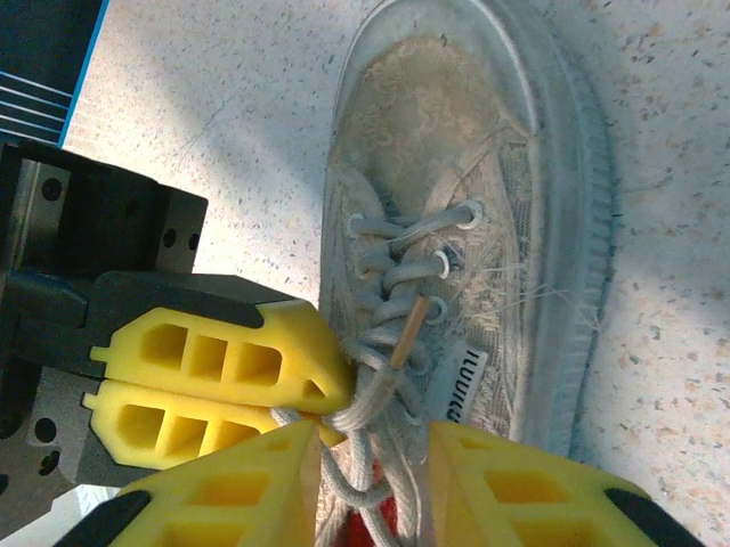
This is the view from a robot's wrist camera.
distance from fingertips to the small whitish-grey fabric sneaker located at [479, 148]: 0.088 metres
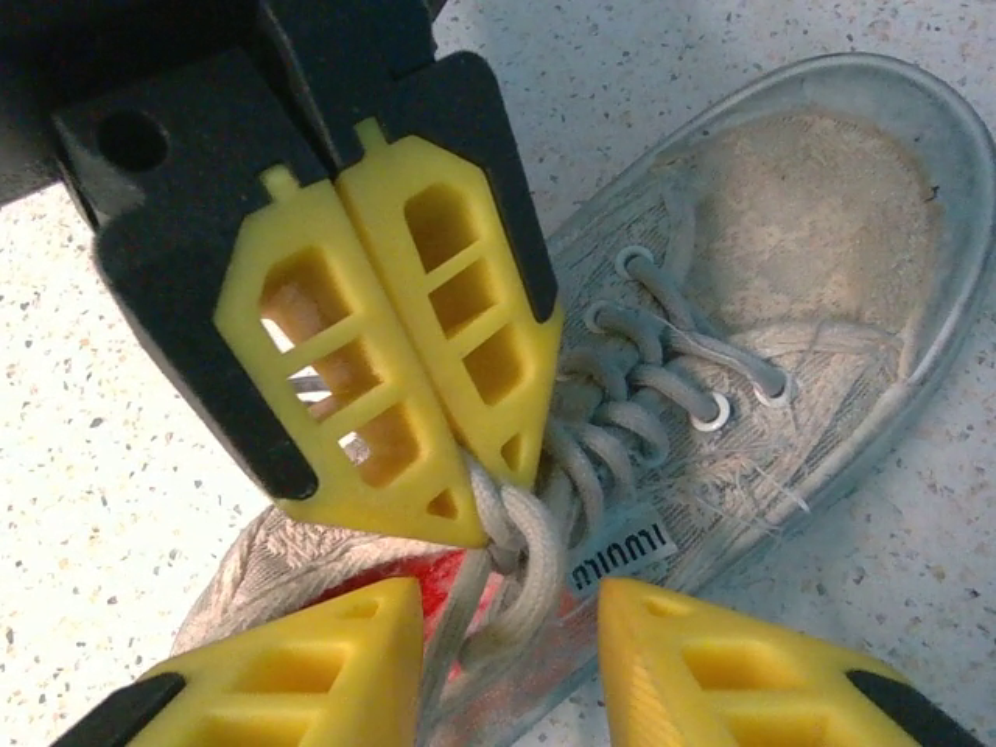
distance from fingertips to the small white label located at [623, 551]: 0.042 metres
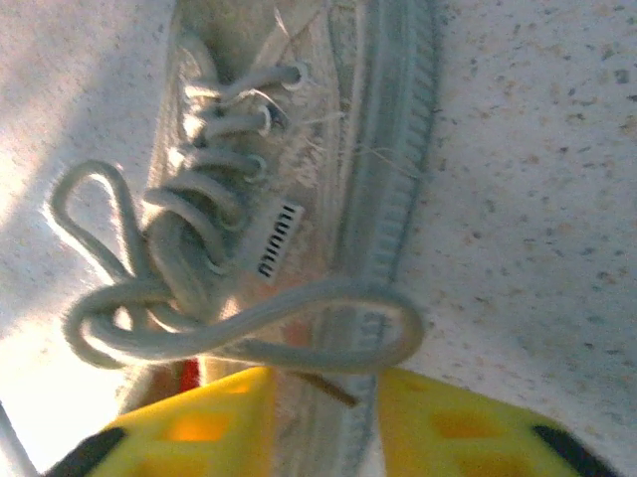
distance from fingertips to the knot located at [150, 299]: 0.048 metres
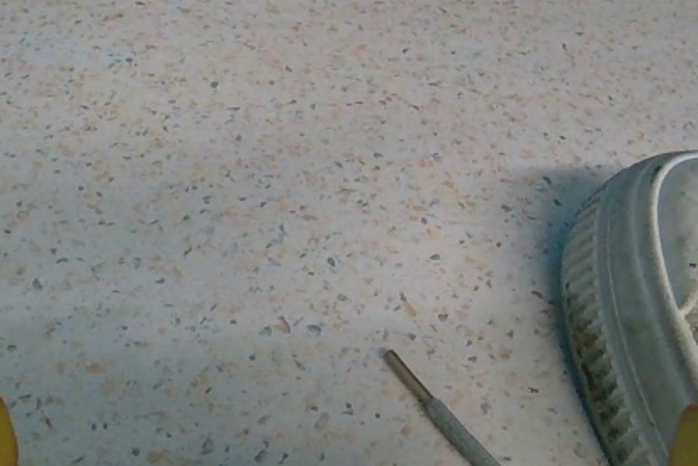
distance from fingertips to the worn toe cap located at [671, 283]: 0.119 metres
